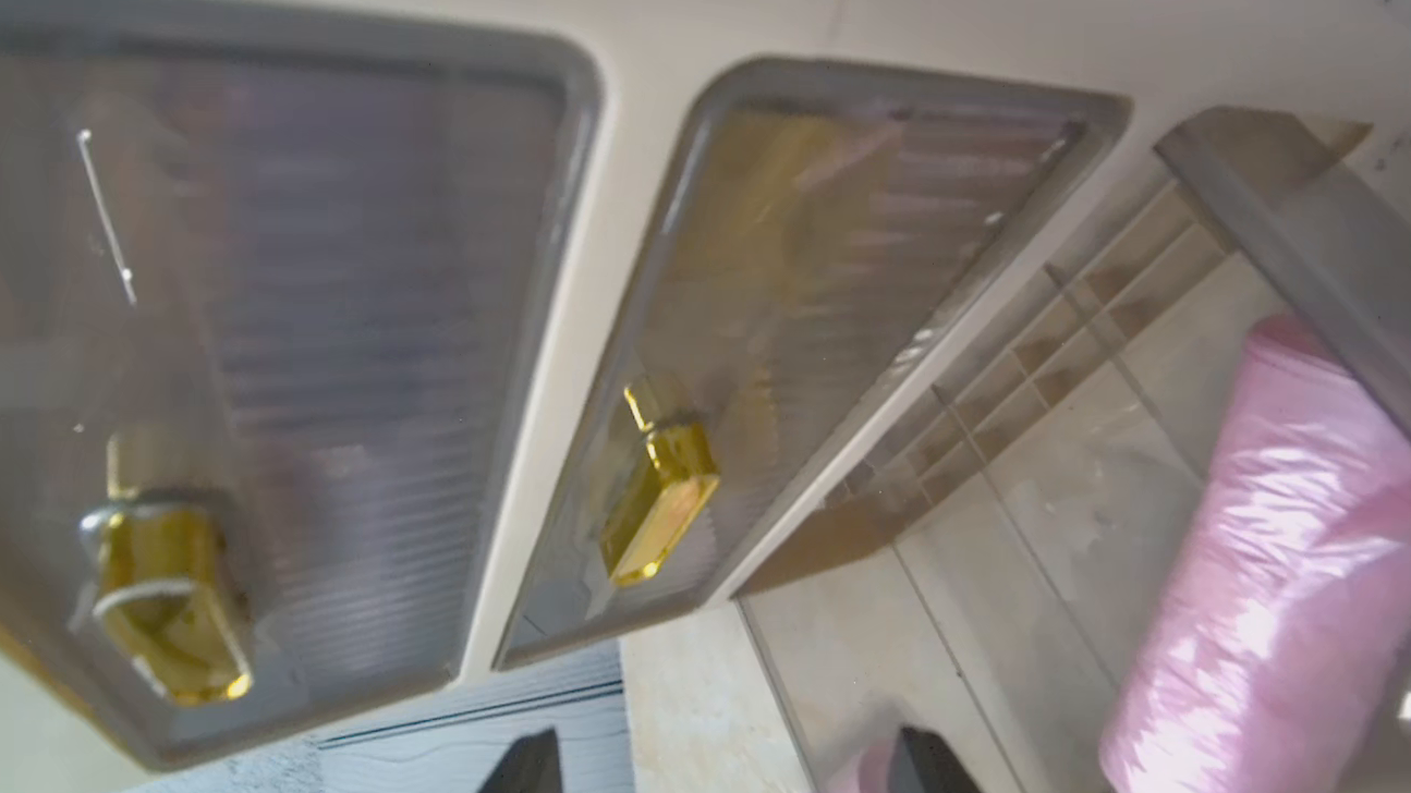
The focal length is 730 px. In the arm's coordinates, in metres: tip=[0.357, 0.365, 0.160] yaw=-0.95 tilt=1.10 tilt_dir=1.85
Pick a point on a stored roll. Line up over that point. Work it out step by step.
Stored roll: at (1282, 576)
Going straight down, the gripper lands at: (1187, 577)
Offset right in the image ≈ 0.017 m
Offset up in the image ≈ 0.008 m
Image right, in the arm's axes = (cos(yaw), sin(yaw)) = (cos(-0.95), sin(-0.95)) = (0.582, -0.813)
Image up, in the arm's axes = (-sin(yaw), cos(yaw)) = (0.813, 0.582)
Move = offset right × image right + offset up × image up = 0.017 × (0.582, -0.813) + 0.008 × (0.813, 0.582) = (0.016, -0.009) m
Target = tip + move = (0.357, 0.365) + (0.016, -0.009) = (0.373, 0.356) m
Length of the move = √(0.016² + (-0.009)²) = 0.018 m
Lined up before moving (within 0.02 m)? 0.018 < 0.02, so yes
